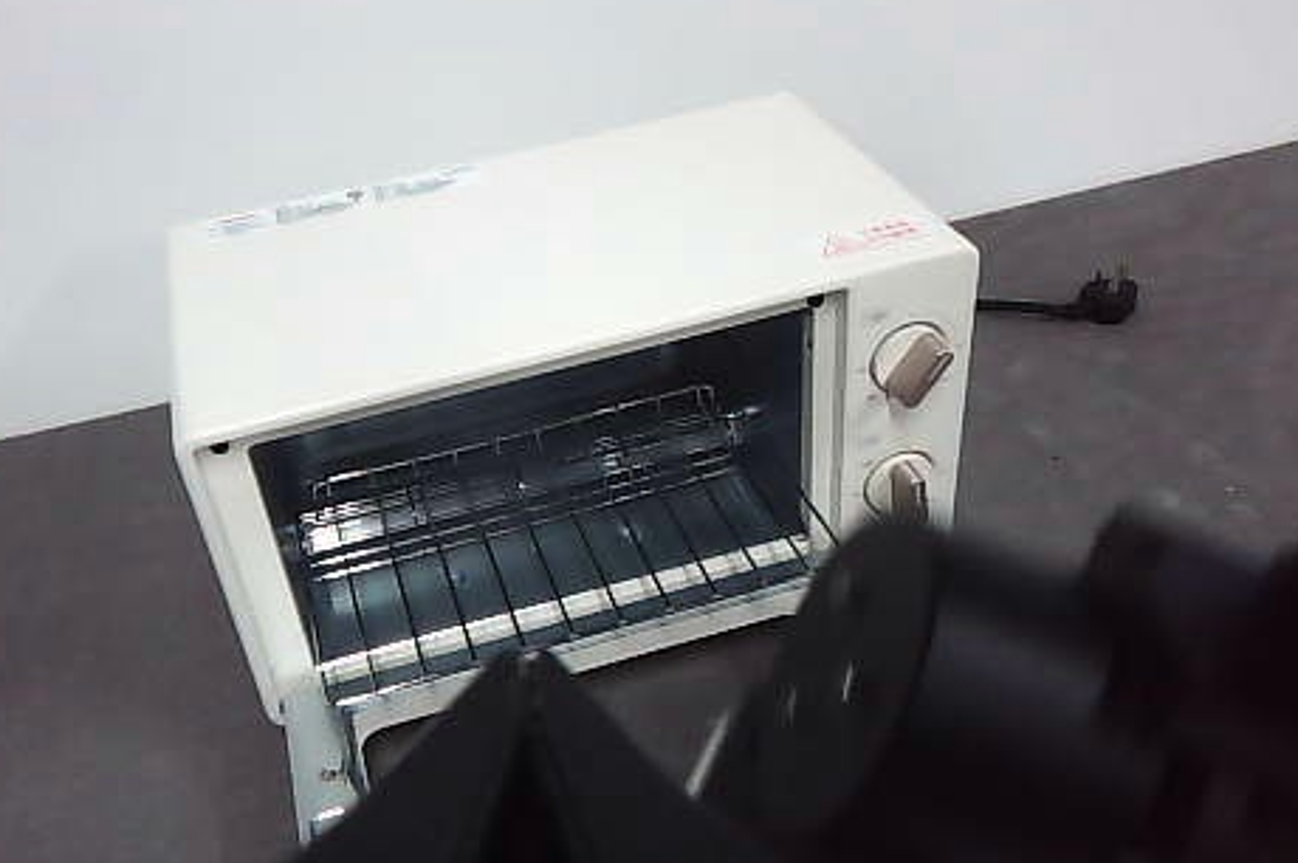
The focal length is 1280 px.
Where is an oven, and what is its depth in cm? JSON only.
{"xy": [529, 238], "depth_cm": 62.3}
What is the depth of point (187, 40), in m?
0.800
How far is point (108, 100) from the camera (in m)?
0.808
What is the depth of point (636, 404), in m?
0.775
